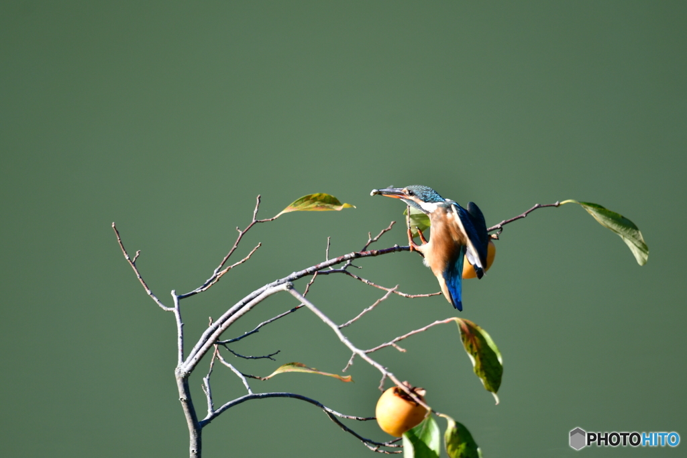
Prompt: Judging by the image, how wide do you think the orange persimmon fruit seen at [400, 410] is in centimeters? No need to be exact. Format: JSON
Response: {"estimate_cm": 5}

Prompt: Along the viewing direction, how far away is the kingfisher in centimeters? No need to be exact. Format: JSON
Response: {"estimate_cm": 83}

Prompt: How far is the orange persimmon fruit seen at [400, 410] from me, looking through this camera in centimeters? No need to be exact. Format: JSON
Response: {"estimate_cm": 76}

